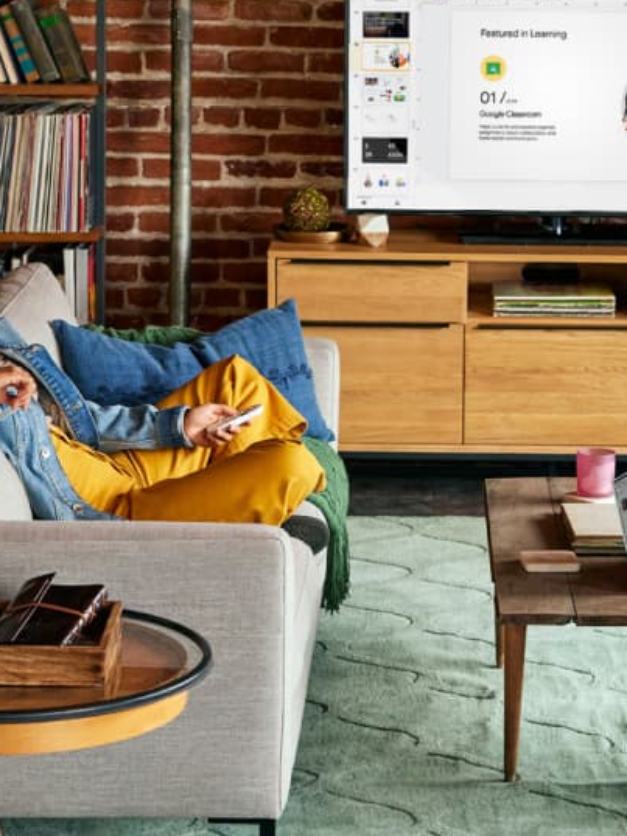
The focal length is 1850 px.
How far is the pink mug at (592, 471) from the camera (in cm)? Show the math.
Edge pixels: (595, 447), (595, 500)
Physical size ≈ 10.2 cm
Apparent size = 500 - 447 = 53 px
Distance from the camera = focal length · physical size / apparent size = 1850 · 10.2 / 53 = 356.0 cm
